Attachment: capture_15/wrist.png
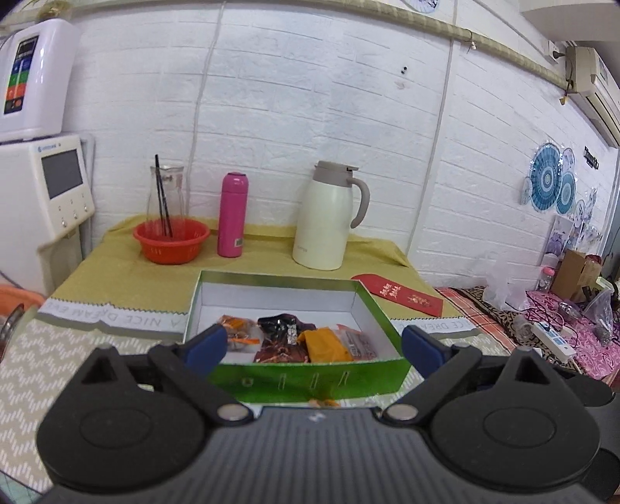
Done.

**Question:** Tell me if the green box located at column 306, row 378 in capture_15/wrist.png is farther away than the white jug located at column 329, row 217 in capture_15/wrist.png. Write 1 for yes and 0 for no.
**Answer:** 0

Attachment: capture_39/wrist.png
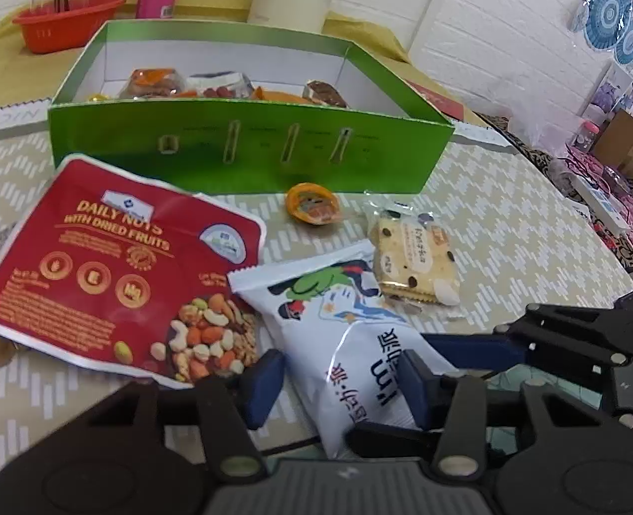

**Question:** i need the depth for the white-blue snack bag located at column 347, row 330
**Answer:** Roughly 15.3 cm.

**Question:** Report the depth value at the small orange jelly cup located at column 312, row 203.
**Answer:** Roughly 23.3 cm.

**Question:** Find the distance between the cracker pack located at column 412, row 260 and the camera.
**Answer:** Roughly 22.5 cm.

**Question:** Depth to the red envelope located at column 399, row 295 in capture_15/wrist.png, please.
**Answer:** Roughly 64.7 cm.

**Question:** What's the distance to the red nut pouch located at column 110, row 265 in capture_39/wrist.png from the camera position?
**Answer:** Roughly 13.9 cm.

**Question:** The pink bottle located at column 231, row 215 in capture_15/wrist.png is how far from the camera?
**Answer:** Roughly 63.6 cm.

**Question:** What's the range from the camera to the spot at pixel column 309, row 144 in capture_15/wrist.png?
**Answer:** Roughly 70.0 cm.

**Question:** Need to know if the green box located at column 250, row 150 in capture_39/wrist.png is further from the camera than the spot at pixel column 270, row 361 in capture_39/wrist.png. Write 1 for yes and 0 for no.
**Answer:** 1

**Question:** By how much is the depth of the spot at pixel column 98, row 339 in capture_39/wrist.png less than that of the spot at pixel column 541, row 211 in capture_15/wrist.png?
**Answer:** 89.1 cm.

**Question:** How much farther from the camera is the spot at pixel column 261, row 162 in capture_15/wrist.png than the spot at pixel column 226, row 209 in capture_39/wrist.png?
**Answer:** 48.5 cm.

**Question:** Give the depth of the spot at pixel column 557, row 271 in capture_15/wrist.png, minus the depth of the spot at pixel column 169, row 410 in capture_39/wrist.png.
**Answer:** 107.1 cm.

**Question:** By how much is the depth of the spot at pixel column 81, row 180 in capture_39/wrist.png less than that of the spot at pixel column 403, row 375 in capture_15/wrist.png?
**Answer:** 17.6 cm.

